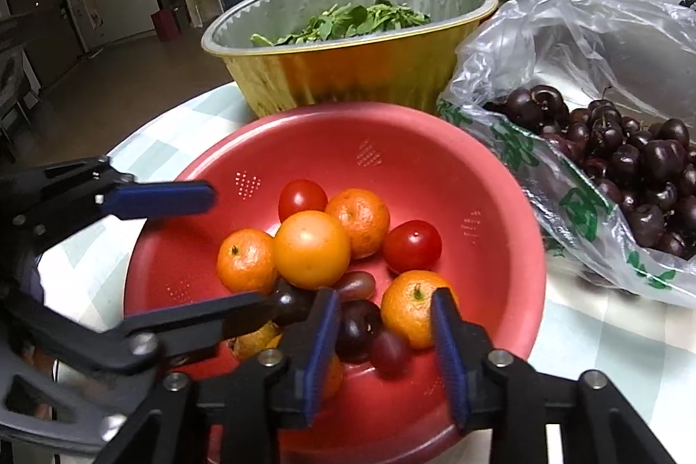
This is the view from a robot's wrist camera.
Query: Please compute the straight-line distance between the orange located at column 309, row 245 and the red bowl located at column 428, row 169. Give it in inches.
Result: About 3.1 inches.
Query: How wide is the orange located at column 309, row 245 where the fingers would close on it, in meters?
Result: About 0.035 meters.
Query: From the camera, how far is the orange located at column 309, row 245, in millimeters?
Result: About 140 millimeters.
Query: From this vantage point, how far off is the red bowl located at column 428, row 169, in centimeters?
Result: About 17.9 centimeters.
